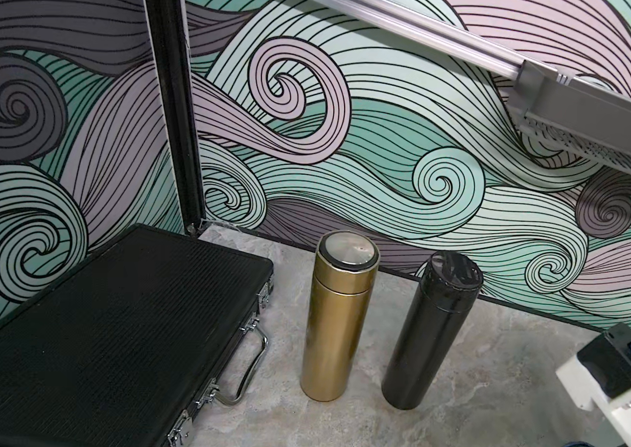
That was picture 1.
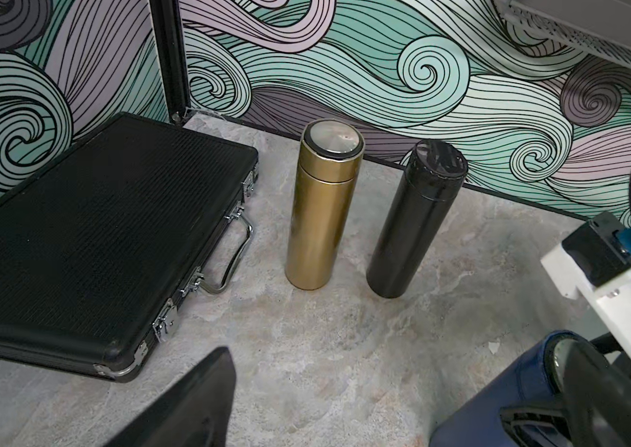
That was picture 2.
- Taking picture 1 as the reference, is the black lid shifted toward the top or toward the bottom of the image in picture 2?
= toward the top
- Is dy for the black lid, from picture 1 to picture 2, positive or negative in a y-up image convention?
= positive
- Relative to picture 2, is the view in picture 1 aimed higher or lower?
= higher
